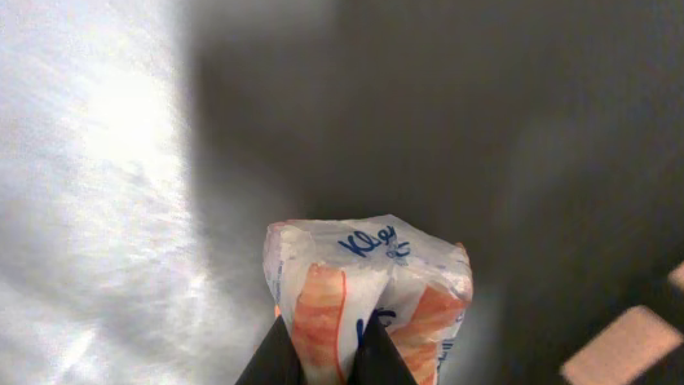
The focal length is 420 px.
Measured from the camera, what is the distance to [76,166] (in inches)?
3.86

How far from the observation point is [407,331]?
0.296 feet

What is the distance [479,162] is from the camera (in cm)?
11.2

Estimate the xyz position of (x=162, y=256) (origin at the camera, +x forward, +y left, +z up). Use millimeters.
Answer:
(109, 48, -17)

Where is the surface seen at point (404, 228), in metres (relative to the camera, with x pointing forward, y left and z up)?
(0.098, -0.014, -0.008)

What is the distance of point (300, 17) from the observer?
9.4 cm

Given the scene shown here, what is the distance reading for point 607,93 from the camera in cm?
11.1

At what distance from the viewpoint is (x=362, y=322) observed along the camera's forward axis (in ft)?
0.237

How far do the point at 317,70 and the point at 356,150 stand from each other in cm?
2.2

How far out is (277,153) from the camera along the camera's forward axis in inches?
4.08

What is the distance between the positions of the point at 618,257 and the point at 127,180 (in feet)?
0.451

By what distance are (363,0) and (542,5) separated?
0.044 meters

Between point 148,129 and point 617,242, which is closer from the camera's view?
point 148,129

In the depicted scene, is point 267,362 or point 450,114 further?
point 450,114

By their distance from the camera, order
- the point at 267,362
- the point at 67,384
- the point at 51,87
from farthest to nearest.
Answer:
the point at 67,384, the point at 51,87, the point at 267,362

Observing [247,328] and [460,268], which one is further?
[247,328]

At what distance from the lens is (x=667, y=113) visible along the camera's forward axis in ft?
0.379

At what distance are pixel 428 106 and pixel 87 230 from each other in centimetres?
9.2

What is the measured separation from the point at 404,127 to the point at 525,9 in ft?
0.130

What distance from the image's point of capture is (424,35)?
0.327 feet

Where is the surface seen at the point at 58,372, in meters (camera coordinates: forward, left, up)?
(0.117, 0.082, -0.052)

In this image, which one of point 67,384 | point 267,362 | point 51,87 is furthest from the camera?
point 67,384
